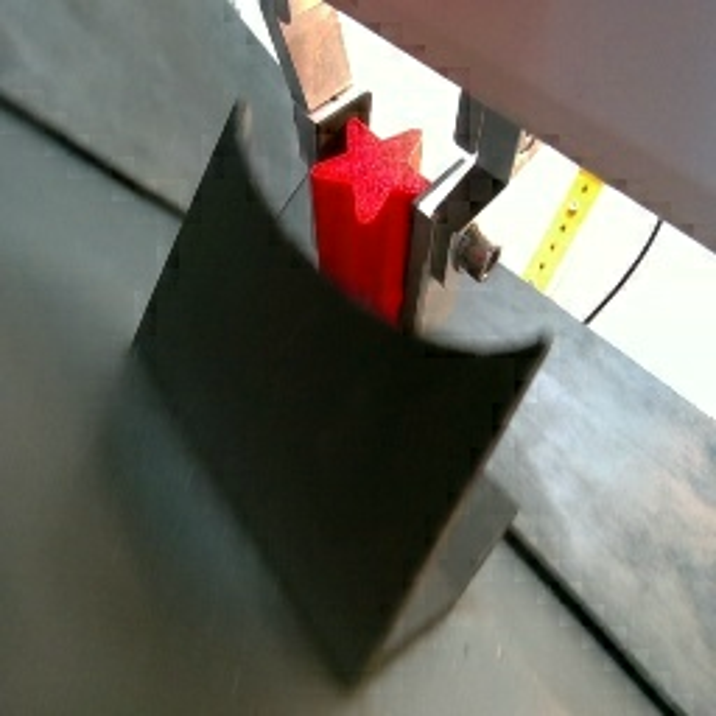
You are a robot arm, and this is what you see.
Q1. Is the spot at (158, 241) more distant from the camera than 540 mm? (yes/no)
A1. no

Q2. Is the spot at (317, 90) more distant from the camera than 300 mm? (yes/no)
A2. no

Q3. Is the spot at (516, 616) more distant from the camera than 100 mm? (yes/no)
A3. yes

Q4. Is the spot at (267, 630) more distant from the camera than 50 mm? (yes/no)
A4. yes

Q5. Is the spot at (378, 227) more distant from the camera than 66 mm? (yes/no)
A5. yes

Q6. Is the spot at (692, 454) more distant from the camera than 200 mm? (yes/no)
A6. yes

